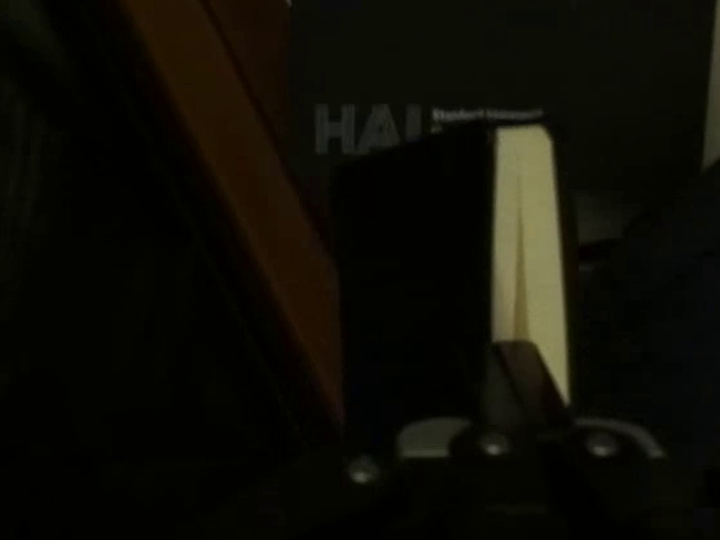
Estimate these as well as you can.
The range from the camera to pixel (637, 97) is 11.7 in.
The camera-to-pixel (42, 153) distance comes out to 16.7 in.
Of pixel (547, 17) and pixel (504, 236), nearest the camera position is pixel (504, 236).
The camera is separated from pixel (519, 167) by 7.3 in.
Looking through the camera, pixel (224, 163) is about 13.6 in away.
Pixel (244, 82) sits 14.0 in from the camera.
